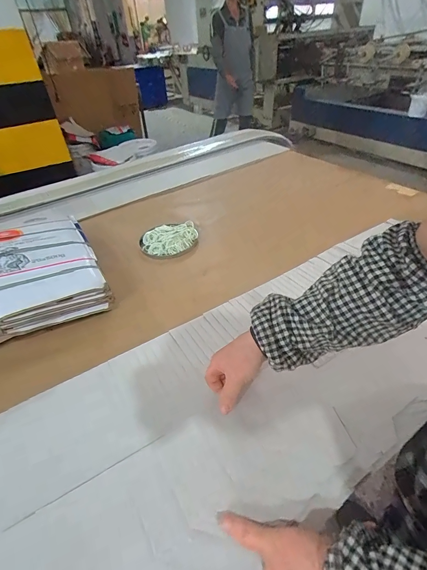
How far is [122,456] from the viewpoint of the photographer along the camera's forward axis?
1.344ft

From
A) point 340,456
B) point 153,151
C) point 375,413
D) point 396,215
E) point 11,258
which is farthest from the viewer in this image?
point 153,151

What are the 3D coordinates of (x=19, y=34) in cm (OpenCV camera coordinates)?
(-80.7, -104.0, 124.0)

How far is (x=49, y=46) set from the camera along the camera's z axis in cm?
203.2

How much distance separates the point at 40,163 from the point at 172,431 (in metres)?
1.601

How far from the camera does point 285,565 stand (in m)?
0.294

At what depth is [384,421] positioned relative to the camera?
16.67 inches

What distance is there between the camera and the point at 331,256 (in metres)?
0.730

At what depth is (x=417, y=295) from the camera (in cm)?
32.1

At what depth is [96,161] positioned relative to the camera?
177.1cm

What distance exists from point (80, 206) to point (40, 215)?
136 mm

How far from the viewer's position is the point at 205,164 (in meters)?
1.312

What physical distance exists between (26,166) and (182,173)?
33.58 inches

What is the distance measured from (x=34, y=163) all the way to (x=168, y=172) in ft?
2.552

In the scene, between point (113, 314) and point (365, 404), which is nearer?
point (365, 404)

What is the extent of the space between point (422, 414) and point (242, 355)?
27.5 cm

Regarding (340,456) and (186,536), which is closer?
(186,536)

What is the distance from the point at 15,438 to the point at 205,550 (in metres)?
0.311

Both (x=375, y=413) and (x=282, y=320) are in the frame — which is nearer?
(x=282, y=320)

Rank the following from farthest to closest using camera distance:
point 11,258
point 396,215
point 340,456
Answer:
point 396,215, point 11,258, point 340,456

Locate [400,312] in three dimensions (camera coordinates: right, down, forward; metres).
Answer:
(0.216, 0.032, 0.345)

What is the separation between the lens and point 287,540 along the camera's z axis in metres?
0.304

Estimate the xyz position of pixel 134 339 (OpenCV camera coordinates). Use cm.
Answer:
(-17.6, 12.1, 66.1)
